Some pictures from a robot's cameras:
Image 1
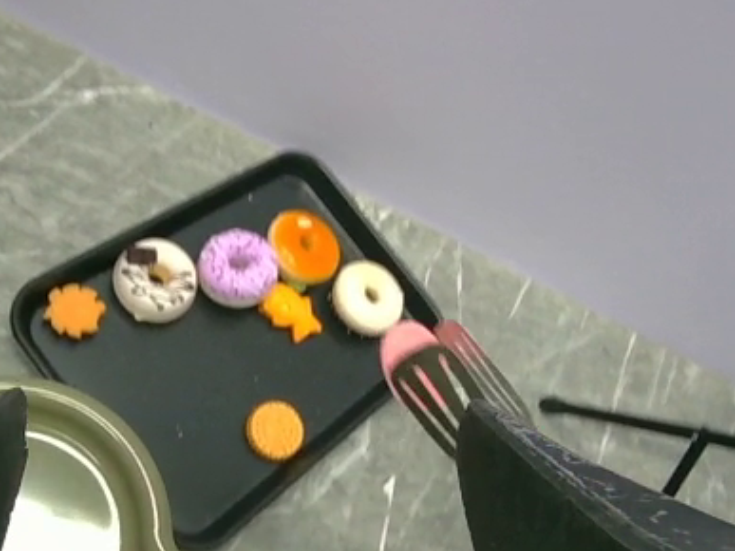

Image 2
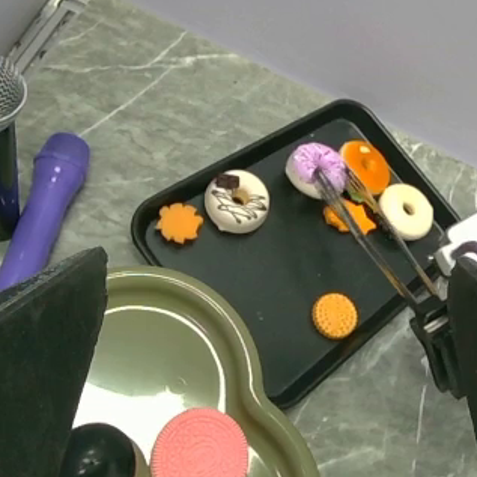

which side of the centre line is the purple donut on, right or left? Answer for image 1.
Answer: left
